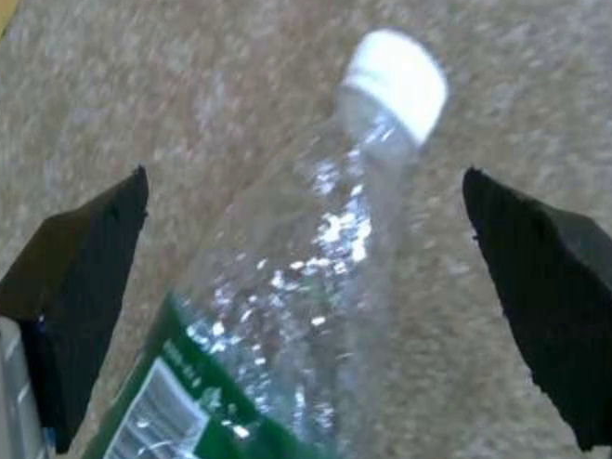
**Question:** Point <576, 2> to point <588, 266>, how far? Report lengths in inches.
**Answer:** approx. 4.8 in

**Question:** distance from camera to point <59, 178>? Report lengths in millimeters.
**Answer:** approx. 229 mm

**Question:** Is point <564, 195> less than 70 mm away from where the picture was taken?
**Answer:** no

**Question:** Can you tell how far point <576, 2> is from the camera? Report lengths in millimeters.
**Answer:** approx. 176 mm

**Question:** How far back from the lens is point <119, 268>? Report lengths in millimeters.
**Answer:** approx. 108 mm

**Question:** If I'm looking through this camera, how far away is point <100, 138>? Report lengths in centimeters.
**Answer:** approx. 22.4 cm

